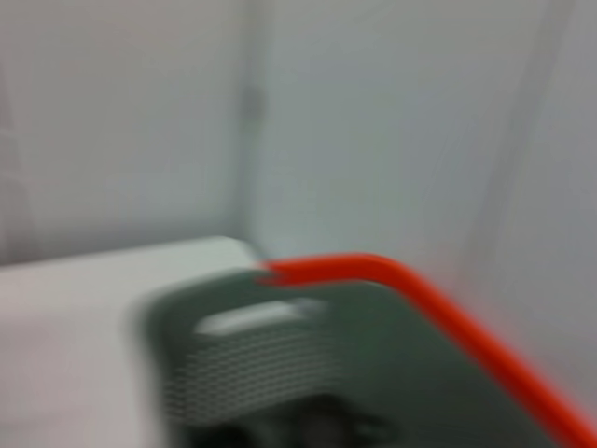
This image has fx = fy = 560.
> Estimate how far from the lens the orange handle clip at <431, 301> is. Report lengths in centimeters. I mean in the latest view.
roughly 47.6 cm
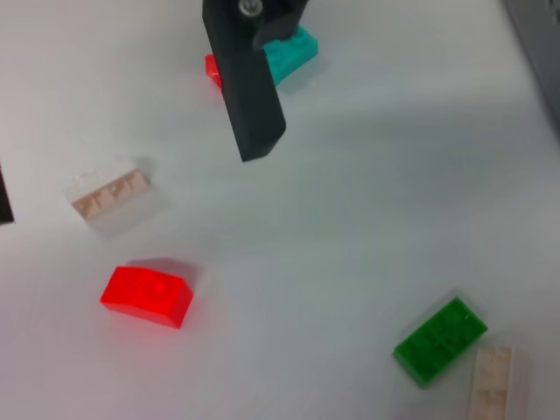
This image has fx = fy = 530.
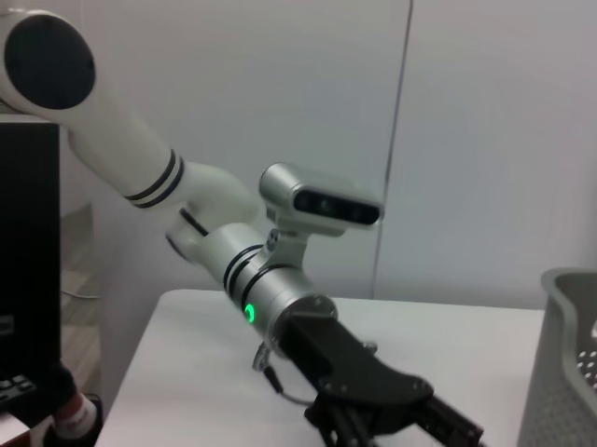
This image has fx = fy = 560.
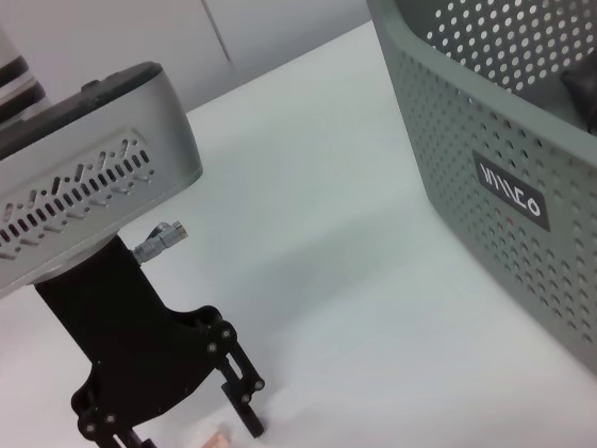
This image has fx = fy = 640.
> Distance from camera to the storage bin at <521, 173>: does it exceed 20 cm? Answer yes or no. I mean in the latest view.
yes
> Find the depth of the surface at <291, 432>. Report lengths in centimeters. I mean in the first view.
roughly 52.2 cm
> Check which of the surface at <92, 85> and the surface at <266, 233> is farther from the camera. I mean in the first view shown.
the surface at <266, 233>
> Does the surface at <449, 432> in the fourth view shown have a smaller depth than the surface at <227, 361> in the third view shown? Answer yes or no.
yes
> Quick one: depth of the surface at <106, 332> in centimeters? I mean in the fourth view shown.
roughly 29.1 cm
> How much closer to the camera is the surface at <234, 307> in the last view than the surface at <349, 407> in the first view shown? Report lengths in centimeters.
8.0 cm
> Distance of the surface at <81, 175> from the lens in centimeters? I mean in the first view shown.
roughly 72.7 cm
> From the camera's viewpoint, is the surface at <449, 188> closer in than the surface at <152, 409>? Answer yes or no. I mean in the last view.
no
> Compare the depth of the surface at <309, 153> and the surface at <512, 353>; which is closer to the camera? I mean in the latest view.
the surface at <512, 353>
